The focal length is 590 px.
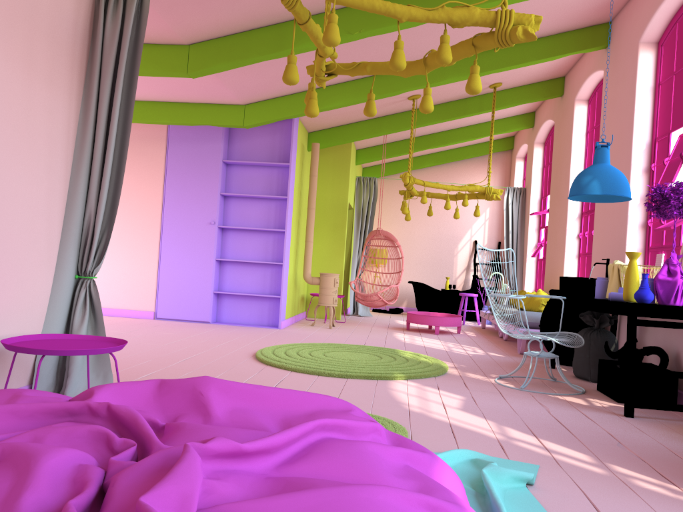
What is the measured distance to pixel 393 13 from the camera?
133 inches

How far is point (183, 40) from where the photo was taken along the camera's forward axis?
5.48 m

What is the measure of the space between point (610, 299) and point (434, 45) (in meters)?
3.56

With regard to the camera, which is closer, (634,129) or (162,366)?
(162,366)

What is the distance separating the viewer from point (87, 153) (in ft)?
12.5

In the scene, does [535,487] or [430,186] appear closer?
[535,487]

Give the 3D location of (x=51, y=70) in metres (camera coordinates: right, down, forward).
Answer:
(-1.73, -1.14, 3.51)

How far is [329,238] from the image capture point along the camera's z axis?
34.4 feet

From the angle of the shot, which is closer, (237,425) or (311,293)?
(237,425)

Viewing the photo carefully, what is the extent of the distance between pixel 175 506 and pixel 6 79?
283cm

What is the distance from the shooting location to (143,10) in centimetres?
389

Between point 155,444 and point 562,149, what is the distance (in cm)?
868

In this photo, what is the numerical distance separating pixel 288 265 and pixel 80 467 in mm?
7178

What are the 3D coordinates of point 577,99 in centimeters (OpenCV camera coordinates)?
(342, -236, 857)

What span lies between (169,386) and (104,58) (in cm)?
264

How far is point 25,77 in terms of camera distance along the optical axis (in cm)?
329

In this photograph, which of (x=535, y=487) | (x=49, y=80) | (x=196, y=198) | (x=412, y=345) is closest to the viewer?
(x=535, y=487)

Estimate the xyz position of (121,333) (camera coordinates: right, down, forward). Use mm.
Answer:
(-2553, 813, 6850)

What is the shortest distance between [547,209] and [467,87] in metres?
7.41

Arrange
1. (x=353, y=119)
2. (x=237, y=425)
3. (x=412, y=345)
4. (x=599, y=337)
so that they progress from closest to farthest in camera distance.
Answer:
(x=237, y=425) → (x=599, y=337) → (x=412, y=345) → (x=353, y=119)

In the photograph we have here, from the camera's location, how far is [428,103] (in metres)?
4.02

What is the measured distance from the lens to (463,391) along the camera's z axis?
15.7 feet

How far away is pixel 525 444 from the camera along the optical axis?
11.0ft
